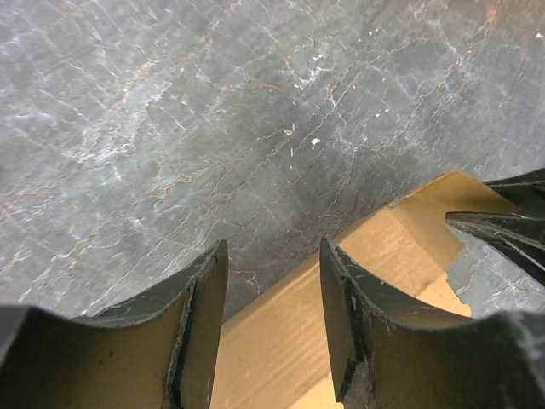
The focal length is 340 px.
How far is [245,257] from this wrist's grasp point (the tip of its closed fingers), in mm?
128

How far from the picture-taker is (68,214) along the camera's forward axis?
0.253 meters

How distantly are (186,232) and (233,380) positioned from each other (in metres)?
0.126

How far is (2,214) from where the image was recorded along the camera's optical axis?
0.246 meters

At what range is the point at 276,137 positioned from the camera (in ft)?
0.933

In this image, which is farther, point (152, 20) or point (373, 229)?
point (152, 20)

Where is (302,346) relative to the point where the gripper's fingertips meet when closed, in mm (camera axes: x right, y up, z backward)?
(16, -56, -30)

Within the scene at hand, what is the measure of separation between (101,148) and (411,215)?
0.232 meters

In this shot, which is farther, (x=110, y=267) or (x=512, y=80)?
(x=512, y=80)

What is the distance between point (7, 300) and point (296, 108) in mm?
268

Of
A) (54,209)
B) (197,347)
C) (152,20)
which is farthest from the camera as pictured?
(152,20)

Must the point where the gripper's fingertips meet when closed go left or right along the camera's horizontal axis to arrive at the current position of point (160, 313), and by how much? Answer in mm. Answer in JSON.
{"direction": "left", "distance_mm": 22}

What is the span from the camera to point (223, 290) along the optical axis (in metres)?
0.134

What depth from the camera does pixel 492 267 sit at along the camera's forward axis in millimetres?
310

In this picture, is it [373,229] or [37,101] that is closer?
[373,229]

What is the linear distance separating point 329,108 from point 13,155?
0.833 feet

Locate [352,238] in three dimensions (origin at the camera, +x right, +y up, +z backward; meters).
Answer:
(0.044, -0.019, -0.197)

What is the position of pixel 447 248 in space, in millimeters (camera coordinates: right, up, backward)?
(102, -26, -199)

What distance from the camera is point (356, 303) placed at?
8.4cm

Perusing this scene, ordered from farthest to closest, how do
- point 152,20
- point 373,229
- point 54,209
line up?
point 152,20 > point 54,209 > point 373,229

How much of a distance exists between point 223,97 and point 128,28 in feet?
0.311

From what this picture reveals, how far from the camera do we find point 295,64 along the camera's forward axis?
292 mm

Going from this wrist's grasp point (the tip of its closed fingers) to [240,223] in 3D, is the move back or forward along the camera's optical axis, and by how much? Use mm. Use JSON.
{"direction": "forward", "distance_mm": 125}

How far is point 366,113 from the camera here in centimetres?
30.0

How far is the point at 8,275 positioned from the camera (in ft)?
0.800

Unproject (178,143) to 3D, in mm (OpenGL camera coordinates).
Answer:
(-81, 50, -271)

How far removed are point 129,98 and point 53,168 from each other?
0.261ft
